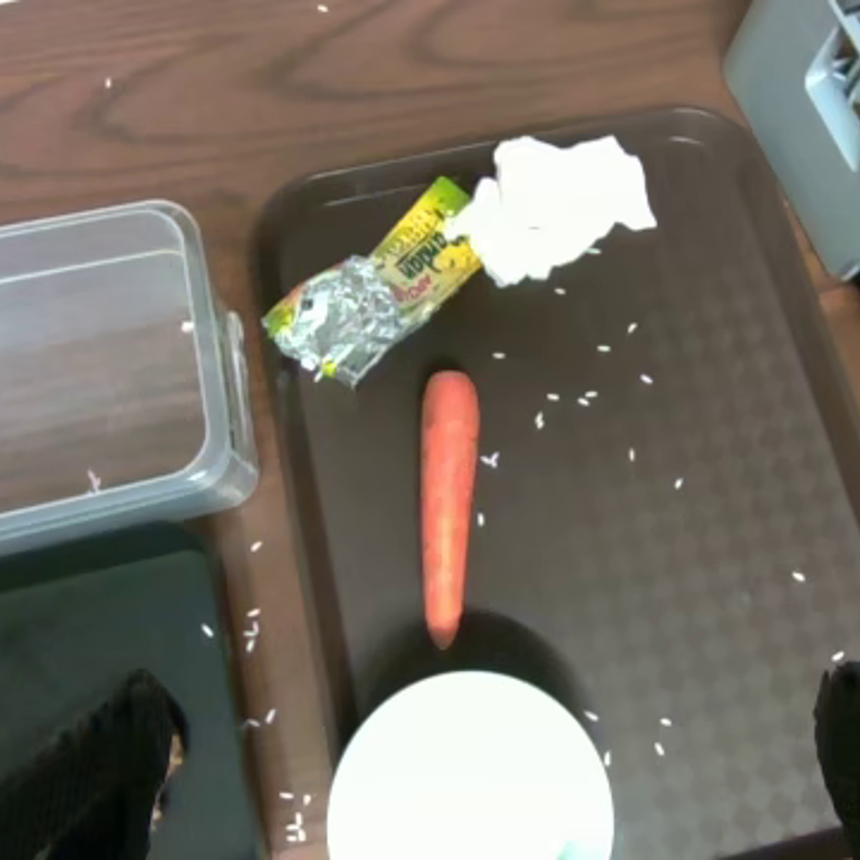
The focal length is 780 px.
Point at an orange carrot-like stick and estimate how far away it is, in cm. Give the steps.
Position in the image: (450, 416)
Endpoints: (444, 646), (452, 371)
Size in pixels = sqrt((452 - 444)^2 + (646 - 371)^2) = 275 px
Physical size ≈ 13.5 cm
Distance from the camera = focal length * physical size / size in pixels = 780 * 13.5 / 275 = 38.3 cm
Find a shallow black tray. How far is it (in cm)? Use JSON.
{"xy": [641, 605], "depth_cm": 39.3}
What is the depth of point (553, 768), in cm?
34.5
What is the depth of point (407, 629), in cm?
38.8
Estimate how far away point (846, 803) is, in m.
0.09
